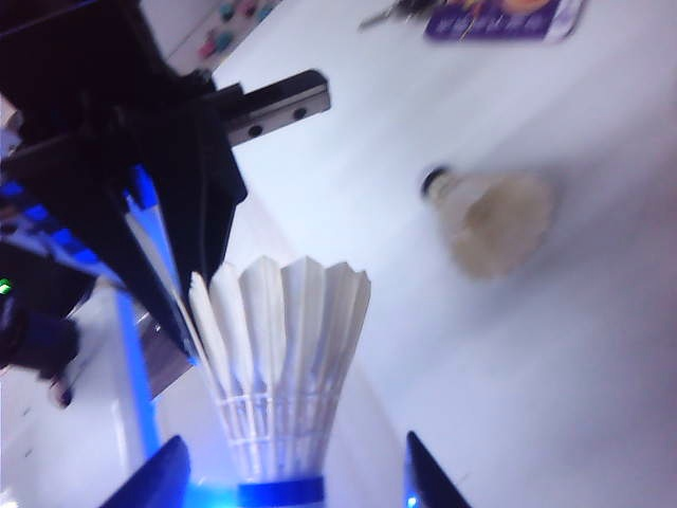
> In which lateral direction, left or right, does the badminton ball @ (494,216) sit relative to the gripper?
The answer is right.
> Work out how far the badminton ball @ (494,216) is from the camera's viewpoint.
Somewhere near 279mm.
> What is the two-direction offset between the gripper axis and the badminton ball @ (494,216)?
Move the gripper 92mm right and 46mm down.
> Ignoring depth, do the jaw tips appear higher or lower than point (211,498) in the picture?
The jaw tips are higher in the picture.
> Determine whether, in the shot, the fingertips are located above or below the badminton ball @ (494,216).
In the shot, the fingertips are below the badminton ball @ (494,216).
